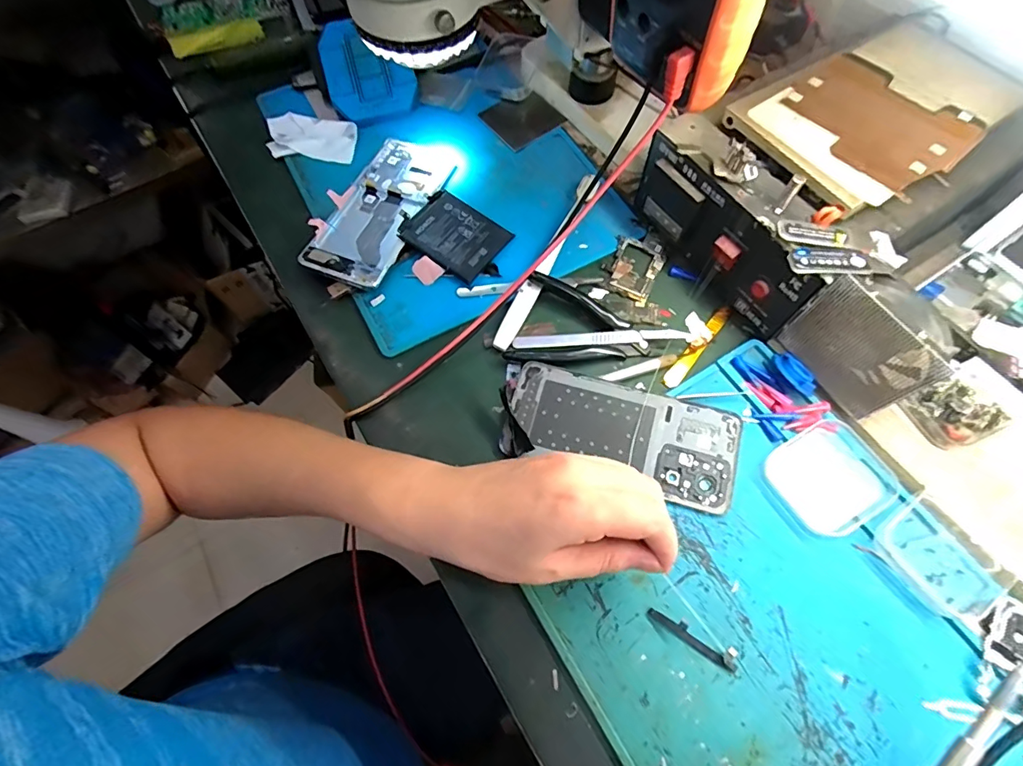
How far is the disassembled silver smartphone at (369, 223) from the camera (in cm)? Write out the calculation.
Opposite edges: (428, 144), (335, 279)
Real size across the line of sight ≈ 14.6 cm
Size in pixels = √((428 − 335)² + (279 − 144)²) = 164 px
Focal length ≈ 480 px
Distance = focal length × real size / size in pixels = 480 × 14.6 / 164 = 42.7 cm
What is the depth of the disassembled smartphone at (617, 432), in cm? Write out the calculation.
Opposite edges: (506, 407), (736, 468)
Real size across the line of sight ≈ 16.6 cm
Size in pixels = √((736 − 506)² + (468 − 407)²) = 238 px
Distance = focal length × real size / size in pixels = 480 × 16.6 / 238 = 33.5 cm
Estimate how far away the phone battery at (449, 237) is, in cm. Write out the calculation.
Opposite edges: (414, 215), (490, 268)
Real size across the line of sight ≈ 7.9 cm
Size in pixels = √((490 − 414)² + (268 − 215)²) = 93 px
Distance = focal length × real size / size in pixels = 480 × 7.9 / 93 = 40.8 cm
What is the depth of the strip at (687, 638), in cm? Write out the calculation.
Opposite edges: (647, 611), (737, 663)
Real size across the line of sight ≈ 6.1 cm
Size in pixels = √((737 − 647)² + (663 − 611)²) = 104 px
Distance = focal length × real size / size in pixels = 480 × 6.1 / 104 = 28.2 cm
